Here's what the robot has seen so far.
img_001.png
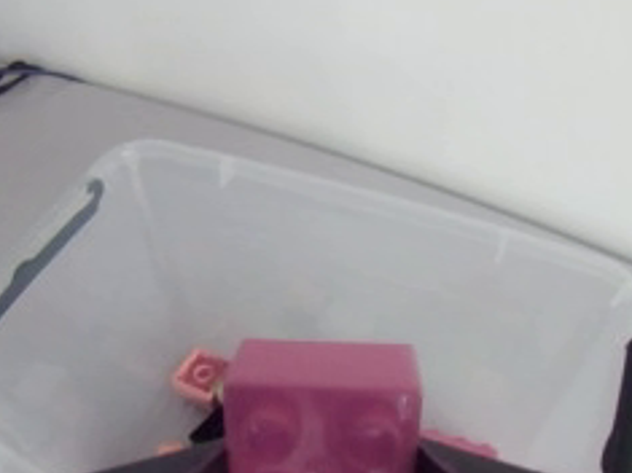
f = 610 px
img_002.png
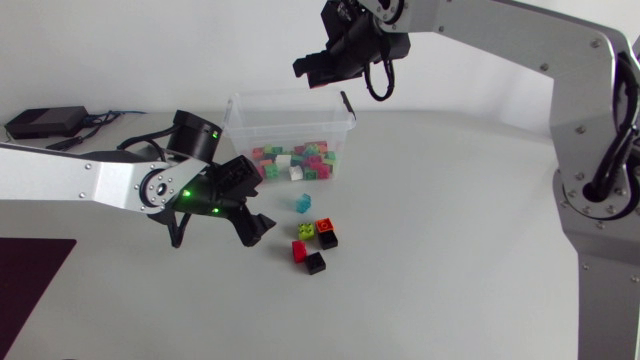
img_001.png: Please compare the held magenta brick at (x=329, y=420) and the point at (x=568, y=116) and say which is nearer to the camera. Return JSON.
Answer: {"result": "held magenta brick at (x=329, y=420)"}
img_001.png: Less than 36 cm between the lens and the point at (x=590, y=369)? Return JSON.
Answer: {"result": true}
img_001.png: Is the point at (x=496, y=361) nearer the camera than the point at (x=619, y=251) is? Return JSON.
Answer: {"result": true}
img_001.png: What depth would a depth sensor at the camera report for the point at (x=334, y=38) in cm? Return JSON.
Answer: {"result_cm": 53.0}
